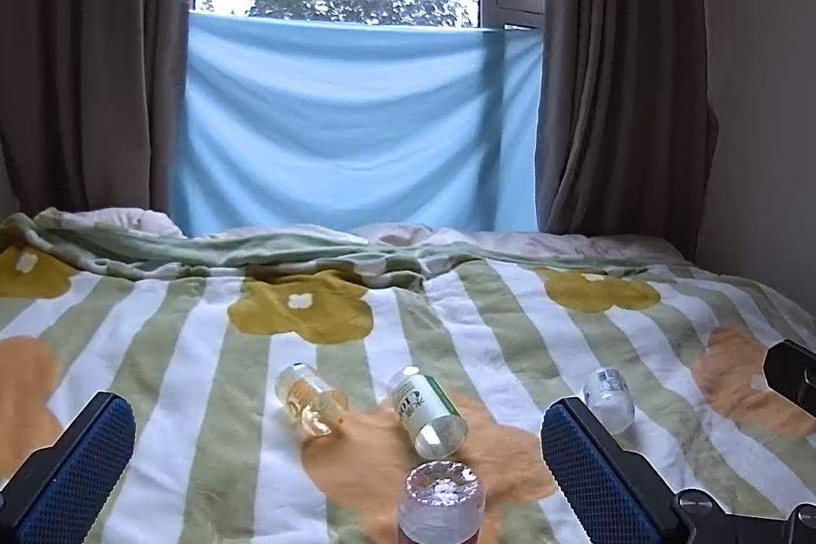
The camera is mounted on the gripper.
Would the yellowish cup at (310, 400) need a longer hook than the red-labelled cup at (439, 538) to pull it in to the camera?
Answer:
yes
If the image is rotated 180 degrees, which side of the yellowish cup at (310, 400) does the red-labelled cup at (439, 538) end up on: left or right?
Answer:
left
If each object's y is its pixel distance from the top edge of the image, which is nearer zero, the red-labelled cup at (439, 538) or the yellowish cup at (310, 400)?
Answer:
the yellowish cup
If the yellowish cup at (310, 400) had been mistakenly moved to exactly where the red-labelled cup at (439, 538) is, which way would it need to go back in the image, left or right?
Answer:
left
